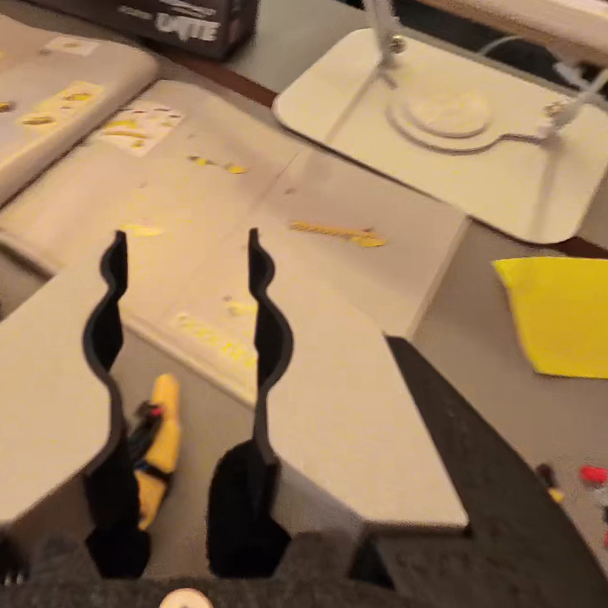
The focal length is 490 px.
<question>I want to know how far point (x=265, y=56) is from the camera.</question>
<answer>Roughly 16.6 inches.</answer>
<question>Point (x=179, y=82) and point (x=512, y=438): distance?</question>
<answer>It comes to 12.9 inches.</answer>
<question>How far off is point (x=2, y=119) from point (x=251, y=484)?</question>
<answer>approx 13.5 inches</answer>
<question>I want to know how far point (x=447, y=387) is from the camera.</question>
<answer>3.6 inches, roughly.</answer>
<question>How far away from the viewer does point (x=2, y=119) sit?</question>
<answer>That's 11.9 inches.</answer>
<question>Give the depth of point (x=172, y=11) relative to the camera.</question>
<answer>Estimated at 14.9 inches.</answer>
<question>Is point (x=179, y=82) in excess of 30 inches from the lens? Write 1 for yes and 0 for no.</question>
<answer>0</answer>
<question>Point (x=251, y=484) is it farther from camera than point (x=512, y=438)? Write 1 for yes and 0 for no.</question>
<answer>0</answer>
